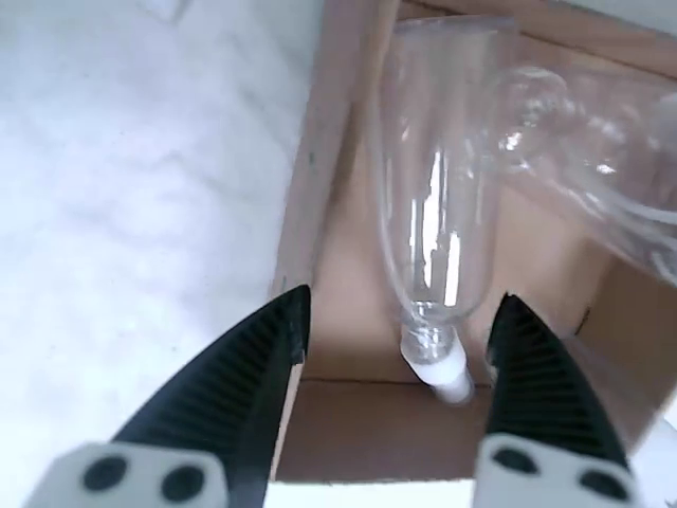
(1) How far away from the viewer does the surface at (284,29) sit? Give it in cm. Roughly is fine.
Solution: 15 cm
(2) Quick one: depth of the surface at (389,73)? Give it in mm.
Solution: 149 mm
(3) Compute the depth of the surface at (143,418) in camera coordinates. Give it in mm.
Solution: 87 mm
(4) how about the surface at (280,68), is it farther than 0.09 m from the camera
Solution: yep
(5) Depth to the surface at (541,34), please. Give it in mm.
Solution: 170 mm
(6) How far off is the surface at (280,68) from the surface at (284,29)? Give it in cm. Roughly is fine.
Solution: 1 cm
